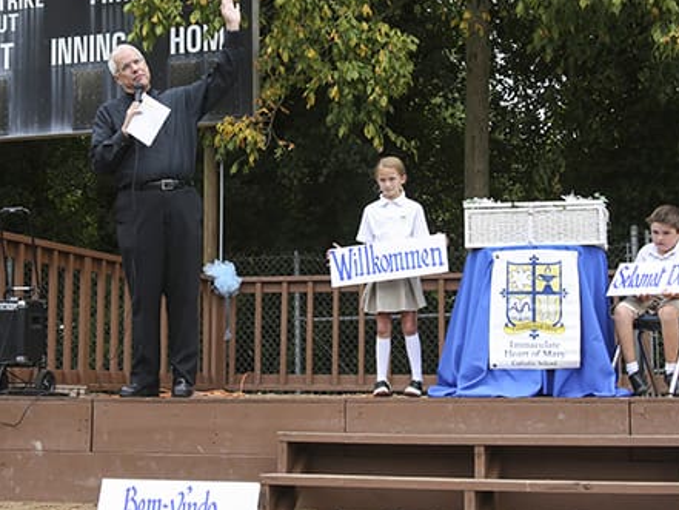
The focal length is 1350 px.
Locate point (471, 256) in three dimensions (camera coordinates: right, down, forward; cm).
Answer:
(67, 1, 680)

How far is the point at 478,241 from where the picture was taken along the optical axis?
6.73m

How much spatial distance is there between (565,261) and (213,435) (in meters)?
1.95

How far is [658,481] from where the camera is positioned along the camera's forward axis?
617 cm

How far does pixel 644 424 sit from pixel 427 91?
8.61 meters

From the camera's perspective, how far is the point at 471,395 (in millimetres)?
6557

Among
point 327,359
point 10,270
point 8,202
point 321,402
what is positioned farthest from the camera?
point 8,202

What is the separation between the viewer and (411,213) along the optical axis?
7194 millimetres

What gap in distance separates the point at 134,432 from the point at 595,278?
2.45 metres

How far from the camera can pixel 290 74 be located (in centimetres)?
1059

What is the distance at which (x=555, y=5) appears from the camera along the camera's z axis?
10399mm

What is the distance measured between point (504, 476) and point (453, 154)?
8626 mm

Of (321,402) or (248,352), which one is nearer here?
(321,402)

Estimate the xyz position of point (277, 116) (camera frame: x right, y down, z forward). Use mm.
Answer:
(-615, -1383, 13408)

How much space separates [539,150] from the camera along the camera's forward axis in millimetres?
14430

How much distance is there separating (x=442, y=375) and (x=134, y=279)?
1.66 meters

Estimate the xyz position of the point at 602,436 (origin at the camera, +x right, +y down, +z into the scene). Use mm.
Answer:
(1167, 805, 6007)

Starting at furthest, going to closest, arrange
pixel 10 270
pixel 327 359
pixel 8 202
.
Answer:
pixel 8 202, pixel 327 359, pixel 10 270

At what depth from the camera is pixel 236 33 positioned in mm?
6985

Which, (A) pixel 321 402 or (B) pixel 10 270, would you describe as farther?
(B) pixel 10 270

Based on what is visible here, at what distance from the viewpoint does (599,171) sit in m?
13.5

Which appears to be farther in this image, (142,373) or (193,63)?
(193,63)

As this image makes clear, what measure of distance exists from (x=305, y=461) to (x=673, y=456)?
1745mm
